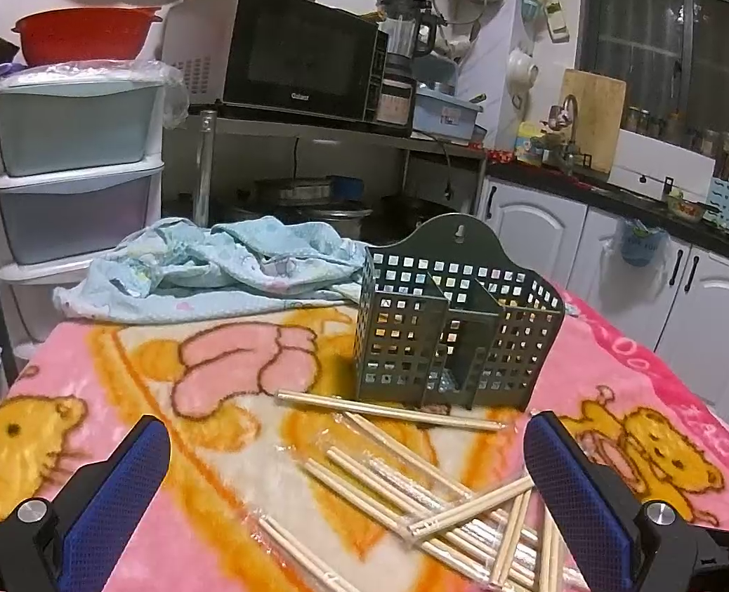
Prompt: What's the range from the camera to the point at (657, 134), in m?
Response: about 1.576 m

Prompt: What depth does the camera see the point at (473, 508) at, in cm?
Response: about 25.6 cm

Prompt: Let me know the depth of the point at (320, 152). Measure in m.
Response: about 1.435 m

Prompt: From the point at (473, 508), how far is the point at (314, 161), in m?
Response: about 1.339 m

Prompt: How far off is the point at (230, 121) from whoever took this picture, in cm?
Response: about 72.5 cm

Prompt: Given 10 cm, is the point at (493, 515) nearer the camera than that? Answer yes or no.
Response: no

